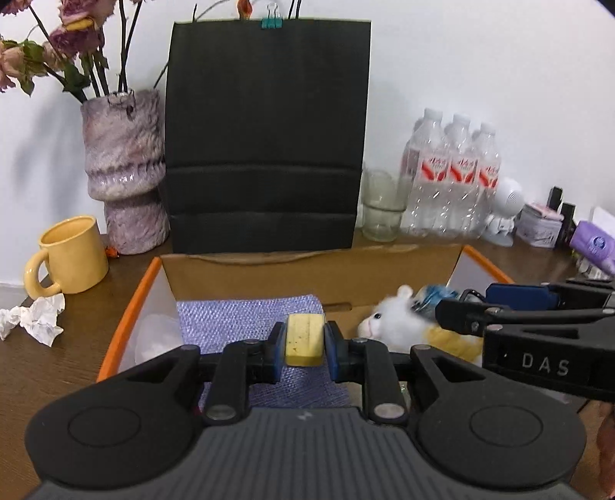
- What depth does the camera see the point at (177, 354) at?
A. 4.5 centimetres
B. 8.8 centimetres
C. 16.9 centimetres
- B. 8.8 centimetres
- What depth does the camera see the point at (203, 344) at?
A. 22.2 centimetres
B. 13.3 centimetres
C. 8.0 centimetres
D. 4.8 centimetres
- B. 13.3 centimetres
- What depth does the camera see the point at (451, 49) at?
A. 36.9 centimetres
B. 22.3 centimetres
- A. 36.9 centimetres
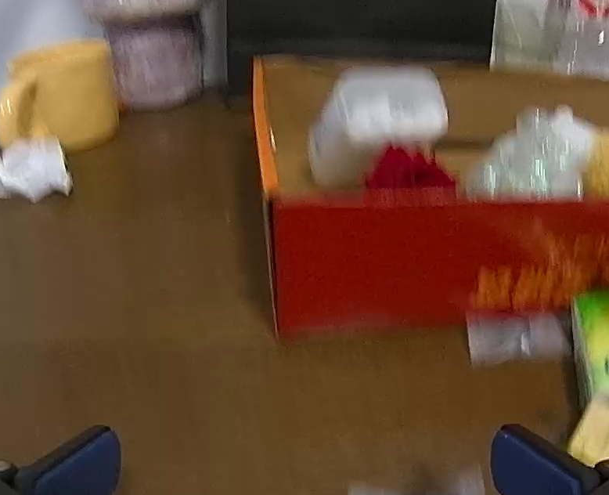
- What depth does the camera see the point at (51, 438) at?
A. 14.2 centimetres
B. 20.9 centimetres
C. 9.6 centimetres
- B. 20.9 centimetres
- What depth does the camera see the point at (34, 31) at?
A. 35.7 centimetres
B. 62.4 centimetres
C. 109.1 centimetres
D. 190.7 centimetres
- B. 62.4 centimetres
- What depth does the camera see the point at (29, 449) at?
A. 20.4 centimetres
B. 10.7 centimetres
- A. 20.4 centimetres
